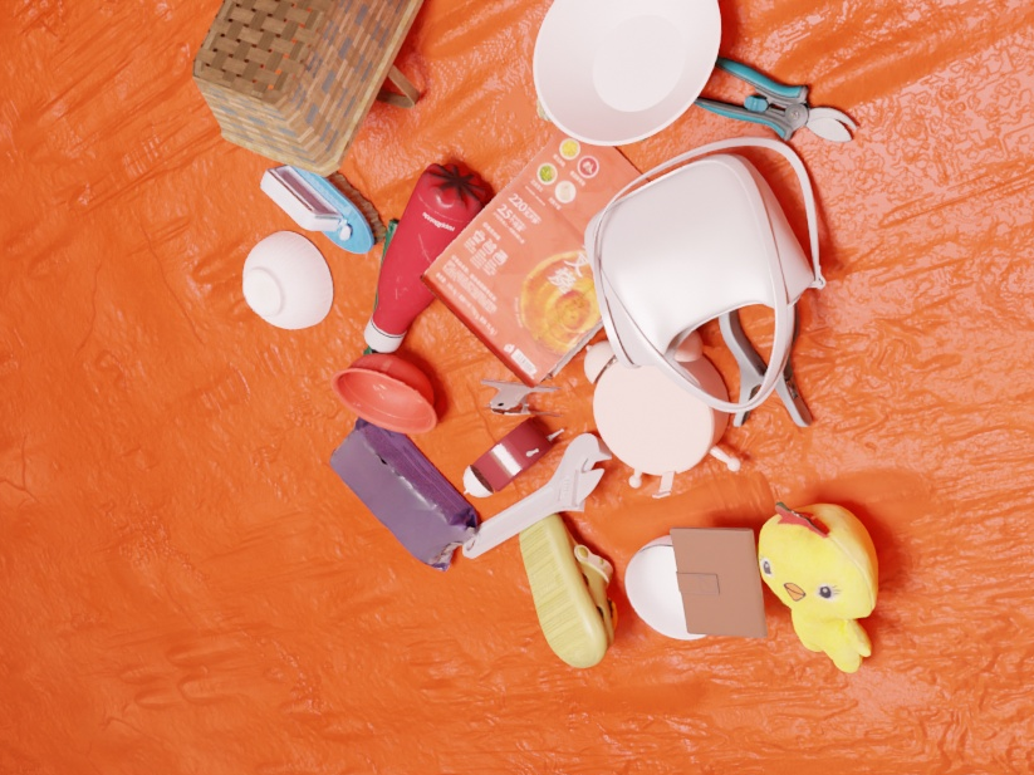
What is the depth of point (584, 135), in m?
1.055
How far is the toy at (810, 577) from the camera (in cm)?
112.6
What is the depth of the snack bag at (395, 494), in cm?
139.9
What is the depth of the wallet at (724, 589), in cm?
115.7
